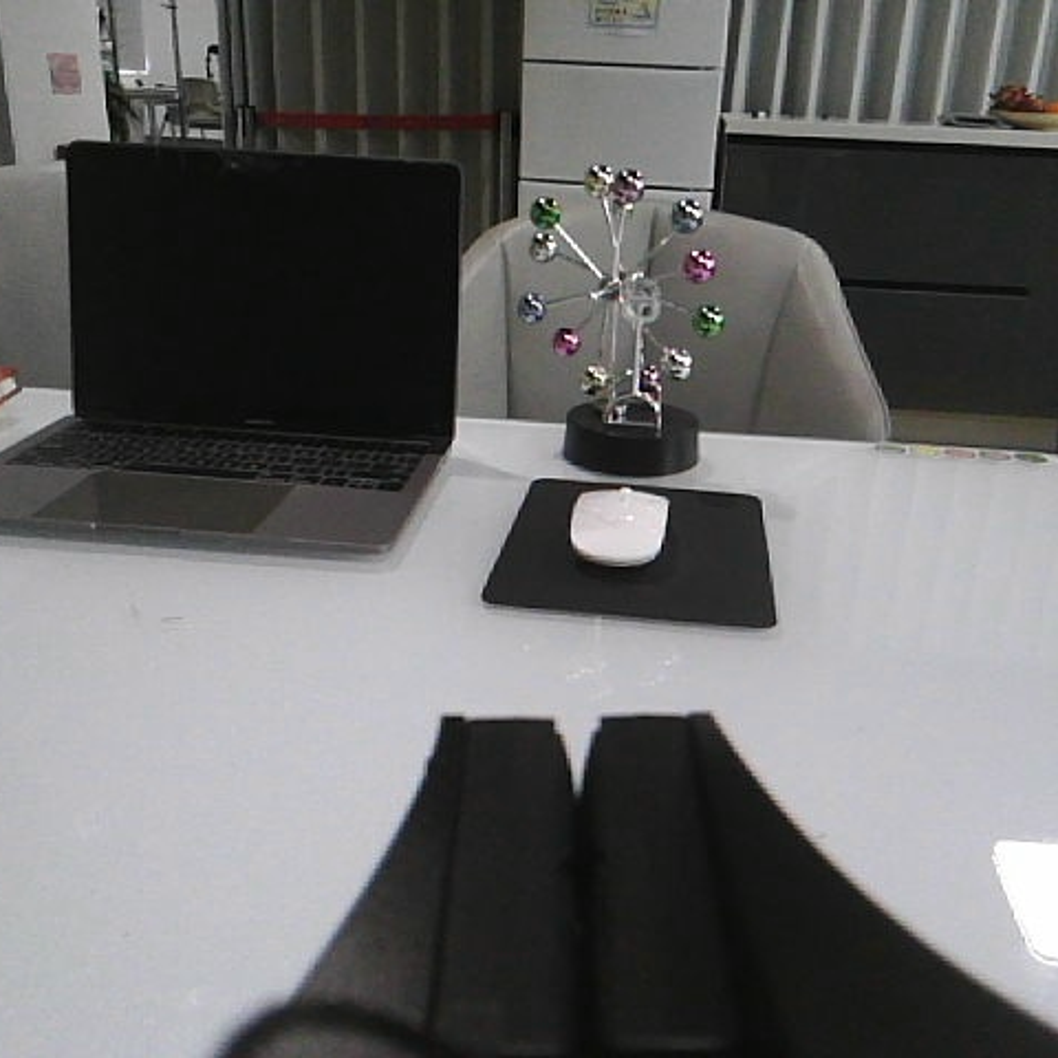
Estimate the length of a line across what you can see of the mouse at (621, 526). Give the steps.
Real span ~ 5.6 cm
Edges: (571, 526), (664, 526)
Apparent span = 664 - 571 = 93 px
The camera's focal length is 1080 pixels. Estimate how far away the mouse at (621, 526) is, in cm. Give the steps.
Depth = focal length * real span / apparent span = 1080 * 5.6 / 93 = 65.0 cm
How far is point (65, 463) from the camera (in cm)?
76.4
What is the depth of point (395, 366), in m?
0.843
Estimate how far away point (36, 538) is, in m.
0.664
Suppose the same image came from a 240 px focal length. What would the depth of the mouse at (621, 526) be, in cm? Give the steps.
Depth = focal length * real span / apparent span = 240 * 5.6 / 93 = 14.5 cm
